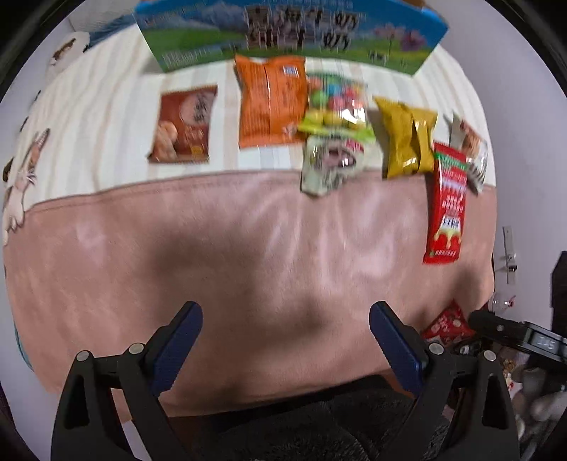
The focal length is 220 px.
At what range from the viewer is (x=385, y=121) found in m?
0.17

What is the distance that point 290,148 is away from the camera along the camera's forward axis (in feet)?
0.61

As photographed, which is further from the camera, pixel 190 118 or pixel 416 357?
pixel 190 118

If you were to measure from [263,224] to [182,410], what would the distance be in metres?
0.24

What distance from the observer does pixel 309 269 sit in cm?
18.5

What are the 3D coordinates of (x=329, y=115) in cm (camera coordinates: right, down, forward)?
(4.2, -11.7, 17.6)

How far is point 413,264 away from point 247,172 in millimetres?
184

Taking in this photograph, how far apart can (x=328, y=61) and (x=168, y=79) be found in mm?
182

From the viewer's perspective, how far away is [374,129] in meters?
0.18

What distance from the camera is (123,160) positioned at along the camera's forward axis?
0.537 feet

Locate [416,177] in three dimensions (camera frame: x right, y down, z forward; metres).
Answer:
(0.139, -0.066, 0.193)

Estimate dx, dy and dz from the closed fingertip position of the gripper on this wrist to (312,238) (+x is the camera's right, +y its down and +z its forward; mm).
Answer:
(24, -37, 56)

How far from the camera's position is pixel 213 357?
0.581ft

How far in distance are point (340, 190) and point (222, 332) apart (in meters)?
0.17

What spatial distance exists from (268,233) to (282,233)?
0.01 metres

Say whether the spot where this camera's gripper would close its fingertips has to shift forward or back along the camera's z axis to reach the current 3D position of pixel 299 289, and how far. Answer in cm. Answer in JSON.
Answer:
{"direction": "forward", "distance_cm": 5.3}

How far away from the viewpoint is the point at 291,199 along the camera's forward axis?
186 millimetres

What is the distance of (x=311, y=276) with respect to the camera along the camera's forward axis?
0.18 meters

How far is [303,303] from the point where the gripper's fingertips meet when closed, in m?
0.06

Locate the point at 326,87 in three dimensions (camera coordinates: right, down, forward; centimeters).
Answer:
(4.2, -15.4, 17.7)

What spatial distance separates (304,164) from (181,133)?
120mm

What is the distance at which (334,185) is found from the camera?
0.18 metres

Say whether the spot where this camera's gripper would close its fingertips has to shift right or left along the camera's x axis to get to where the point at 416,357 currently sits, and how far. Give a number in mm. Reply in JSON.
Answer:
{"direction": "right", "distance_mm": 49}

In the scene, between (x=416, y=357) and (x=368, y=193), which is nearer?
(x=416, y=357)
